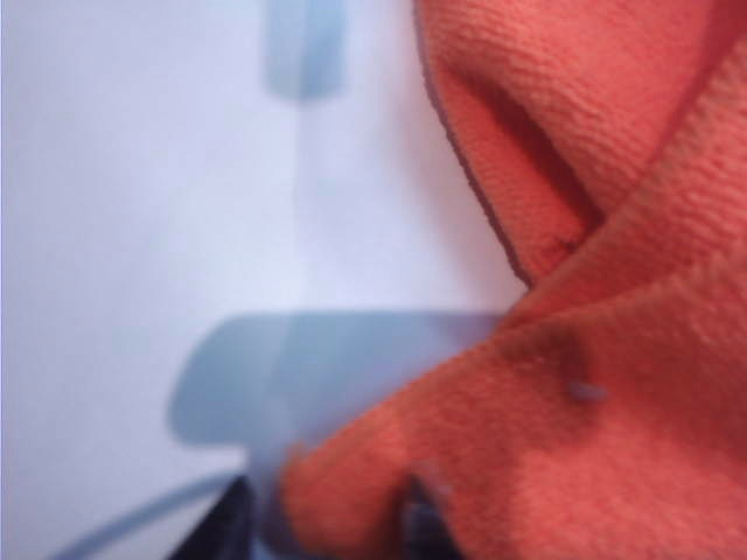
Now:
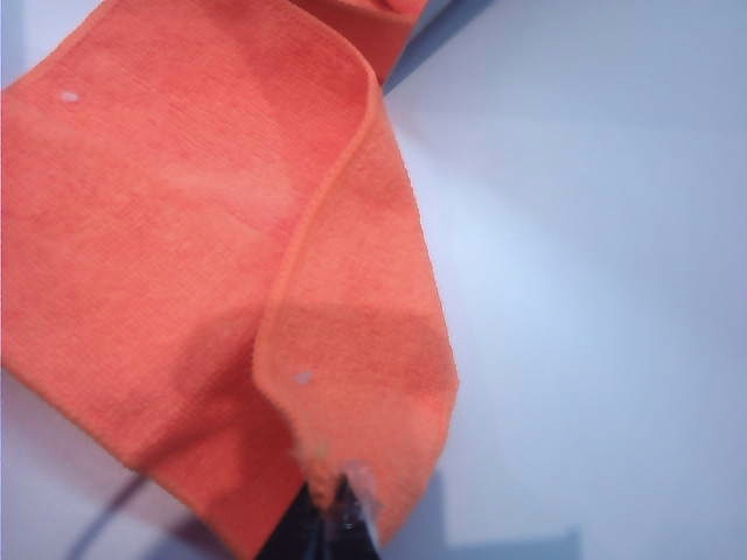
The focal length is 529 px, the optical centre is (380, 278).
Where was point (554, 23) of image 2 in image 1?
out of view
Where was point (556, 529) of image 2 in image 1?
out of view
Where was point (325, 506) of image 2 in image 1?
on the gripper
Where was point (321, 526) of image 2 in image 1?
on the gripper
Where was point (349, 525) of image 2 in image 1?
on the gripper
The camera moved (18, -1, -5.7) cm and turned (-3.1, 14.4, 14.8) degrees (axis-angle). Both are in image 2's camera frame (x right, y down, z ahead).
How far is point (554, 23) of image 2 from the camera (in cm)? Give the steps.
In image 1: out of view, so can't triangulate
Depth by eye ≈ 26.5 cm
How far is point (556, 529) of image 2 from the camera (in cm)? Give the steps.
In image 1: out of view, so can't triangulate
Depth by eye ≈ 21.1 cm
